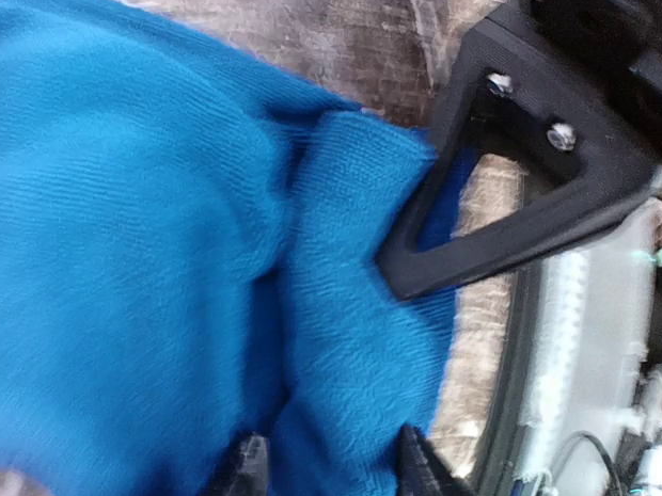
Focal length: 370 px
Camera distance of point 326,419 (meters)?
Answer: roughly 0.08 meters
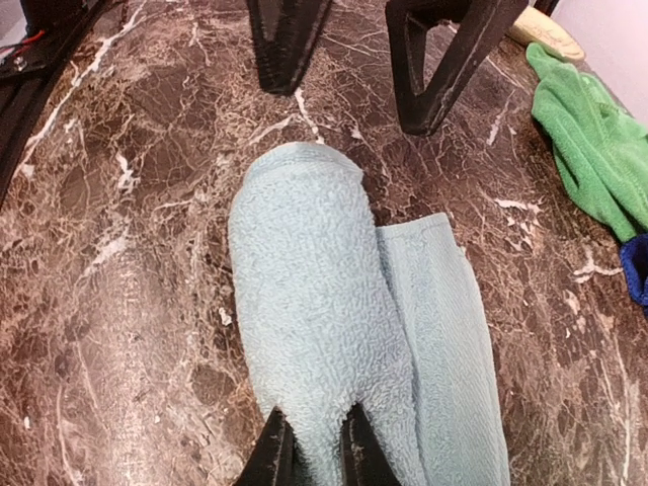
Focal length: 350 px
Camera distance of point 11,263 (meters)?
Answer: roughly 0.13 meters
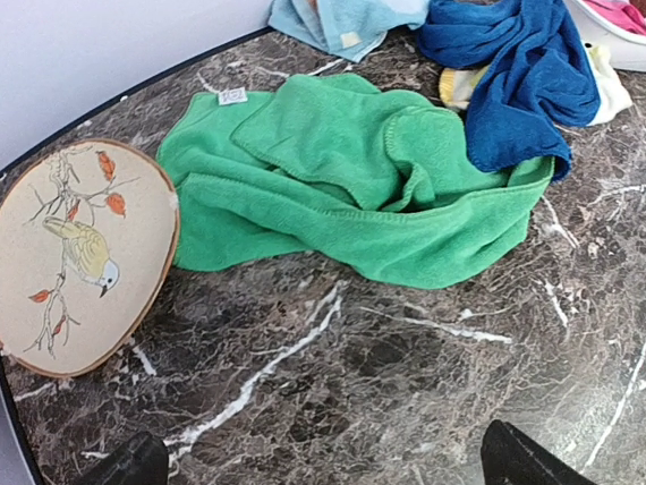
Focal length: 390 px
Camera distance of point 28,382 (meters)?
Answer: roughly 0.24 meters
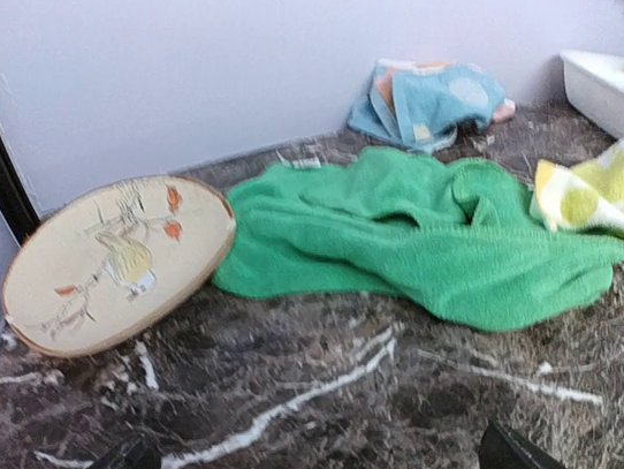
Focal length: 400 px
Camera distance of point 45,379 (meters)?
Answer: roughly 0.21 meters
